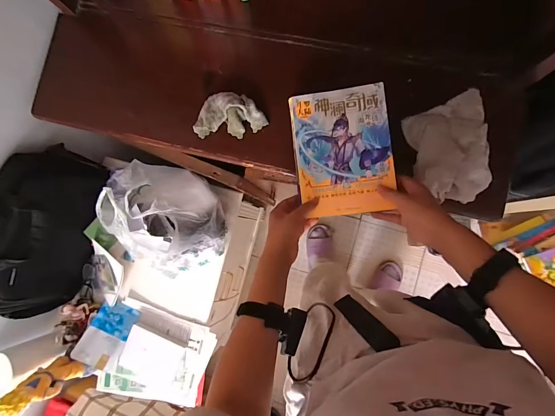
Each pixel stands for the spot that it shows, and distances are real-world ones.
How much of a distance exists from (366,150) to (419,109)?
0.153 m

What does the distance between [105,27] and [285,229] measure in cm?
66.3

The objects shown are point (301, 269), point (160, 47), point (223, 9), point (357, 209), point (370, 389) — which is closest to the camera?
point (370, 389)

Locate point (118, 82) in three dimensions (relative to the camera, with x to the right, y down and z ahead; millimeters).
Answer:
(-385, -302, 751)

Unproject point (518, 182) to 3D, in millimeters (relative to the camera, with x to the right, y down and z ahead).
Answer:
(629, -66, 812)

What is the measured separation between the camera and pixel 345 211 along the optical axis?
56.4cm

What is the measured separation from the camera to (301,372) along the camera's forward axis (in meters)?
0.441

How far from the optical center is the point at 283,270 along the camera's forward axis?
0.509m

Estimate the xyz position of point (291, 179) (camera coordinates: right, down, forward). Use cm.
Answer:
(3.0, -6.3, 67.9)

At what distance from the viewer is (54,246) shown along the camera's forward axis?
79.3 centimetres

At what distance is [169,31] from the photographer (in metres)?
0.786

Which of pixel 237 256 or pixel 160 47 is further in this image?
pixel 237 256

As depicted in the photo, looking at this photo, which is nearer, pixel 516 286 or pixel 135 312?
pixel 516 286

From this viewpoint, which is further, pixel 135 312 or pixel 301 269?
pixel 301 269

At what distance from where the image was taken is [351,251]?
4.497 feet

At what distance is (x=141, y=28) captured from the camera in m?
0.763

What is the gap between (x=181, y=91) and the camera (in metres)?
0.816

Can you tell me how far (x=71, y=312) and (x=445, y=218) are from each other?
94.1 centimetres

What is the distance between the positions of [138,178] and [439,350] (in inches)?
27.74

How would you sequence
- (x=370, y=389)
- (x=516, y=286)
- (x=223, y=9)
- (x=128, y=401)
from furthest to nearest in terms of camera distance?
1. (x=128, y=401)
2. (x=223, y=9)
3. (x=516, y=286)
4. (x=370, y=389)

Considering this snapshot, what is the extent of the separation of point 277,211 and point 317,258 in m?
0.833

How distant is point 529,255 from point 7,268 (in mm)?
1445

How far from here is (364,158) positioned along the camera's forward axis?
0.559 m
